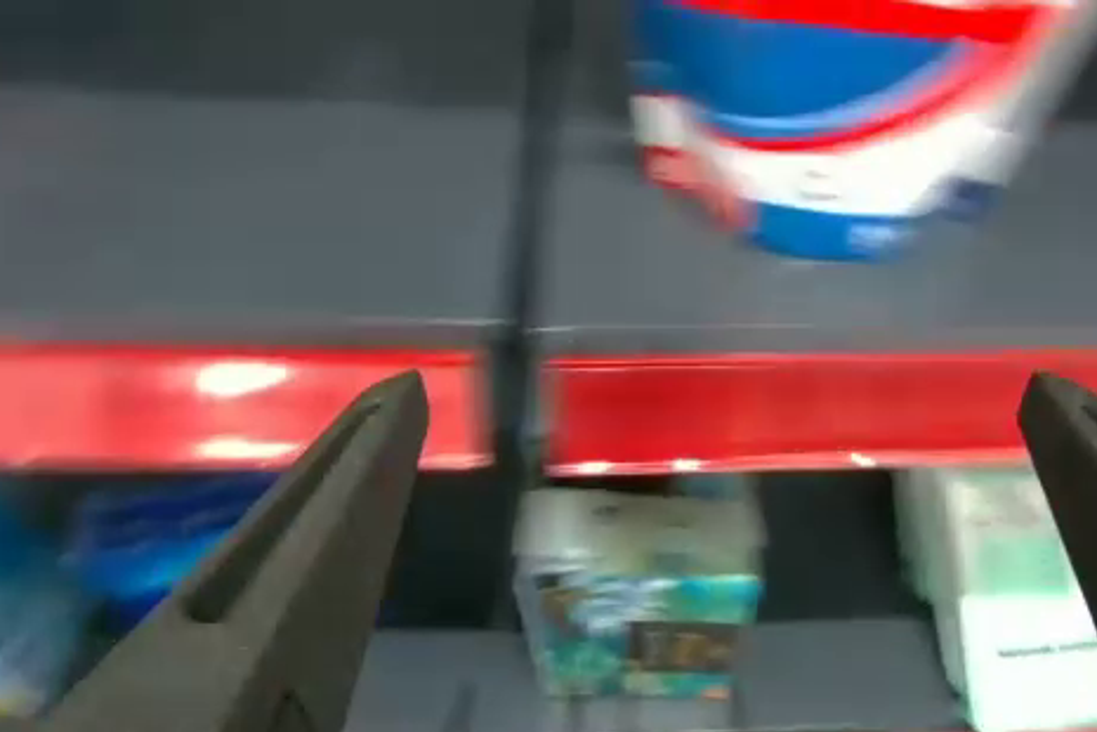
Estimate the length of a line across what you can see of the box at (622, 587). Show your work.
Physical size ≈ 13.5 cm
Edge pixels: (515, 587), (760, 587)
Size in pixels = 760 − 515 = 245 px
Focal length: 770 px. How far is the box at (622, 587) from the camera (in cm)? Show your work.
Depth = focal length × physical size / size in pixels = 770 × 13.5 / 245 = 42.4 cm
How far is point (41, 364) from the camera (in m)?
0.231
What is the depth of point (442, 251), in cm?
26.2
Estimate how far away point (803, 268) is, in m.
0.268
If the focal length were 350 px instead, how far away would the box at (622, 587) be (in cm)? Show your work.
Depth = focal length × physical size / size in pixels = 350 × 13.5 / 245 = 19.3 cm
